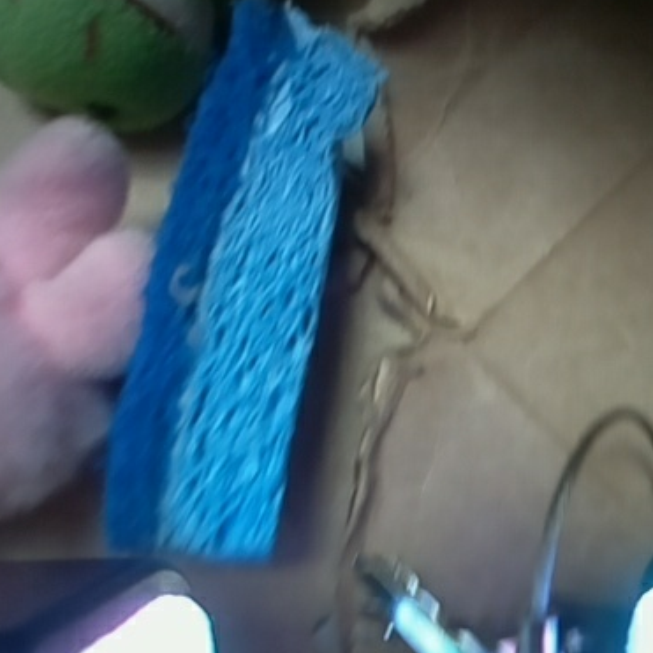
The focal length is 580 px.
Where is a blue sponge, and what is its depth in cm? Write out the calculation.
Position in the image: (206, 416)
Edge pixels: (178, 549), (302, 14)
Span in pixels = √((302 − 178)² + (549 − 14)²) = 549 px
Physical span ≈ 6.9 cm
Distance = focal length × physical span / span in pixels = 580 × 6.9 / 549 = 7.3 cm
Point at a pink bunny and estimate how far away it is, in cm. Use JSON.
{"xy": [6, 298], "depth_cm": 7.1}
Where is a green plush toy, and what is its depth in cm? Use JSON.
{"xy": [101, 41], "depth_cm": 7.5}
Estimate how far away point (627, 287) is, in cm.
10.3
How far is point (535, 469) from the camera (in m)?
0.099
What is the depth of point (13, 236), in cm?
7.3
